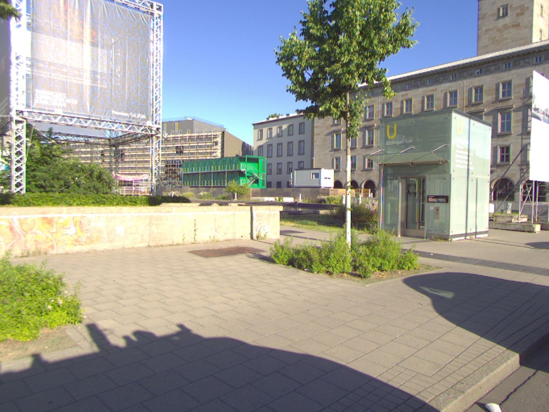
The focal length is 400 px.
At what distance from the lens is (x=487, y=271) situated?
7.70 metres

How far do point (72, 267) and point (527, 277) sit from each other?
26.2 feet

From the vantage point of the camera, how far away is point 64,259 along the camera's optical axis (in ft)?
24.1

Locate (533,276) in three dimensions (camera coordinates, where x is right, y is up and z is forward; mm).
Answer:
(4712, -1234, 7308)

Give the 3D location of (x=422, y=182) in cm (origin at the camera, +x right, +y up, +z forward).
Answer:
(594, 92, 1603)

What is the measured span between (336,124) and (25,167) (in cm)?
6420

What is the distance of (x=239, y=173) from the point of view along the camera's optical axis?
76365 mm

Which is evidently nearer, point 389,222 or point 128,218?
point 128,218

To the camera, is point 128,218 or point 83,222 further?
point 128,218

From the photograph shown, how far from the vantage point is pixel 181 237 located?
10.1 m

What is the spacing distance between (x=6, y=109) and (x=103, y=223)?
8940 mm

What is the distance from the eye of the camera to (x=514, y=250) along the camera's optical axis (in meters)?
10.8

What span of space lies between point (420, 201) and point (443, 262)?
7.23 meters

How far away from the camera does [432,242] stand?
1225 centimetres

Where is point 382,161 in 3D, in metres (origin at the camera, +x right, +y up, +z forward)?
(4.07, 1.62, 15.02)

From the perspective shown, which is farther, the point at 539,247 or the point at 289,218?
the point at 289,218

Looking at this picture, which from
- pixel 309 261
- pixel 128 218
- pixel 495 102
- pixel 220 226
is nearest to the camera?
pixel 309 261

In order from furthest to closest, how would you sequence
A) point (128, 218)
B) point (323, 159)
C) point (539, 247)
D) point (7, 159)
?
point (323, 159) → point (7, 159) → point (539, 247) → point (128, 218)

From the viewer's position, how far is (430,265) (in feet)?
27.9

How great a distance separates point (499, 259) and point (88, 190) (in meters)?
13.6

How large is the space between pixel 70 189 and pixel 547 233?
1870cm

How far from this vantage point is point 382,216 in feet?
49.4

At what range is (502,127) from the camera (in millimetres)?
53088
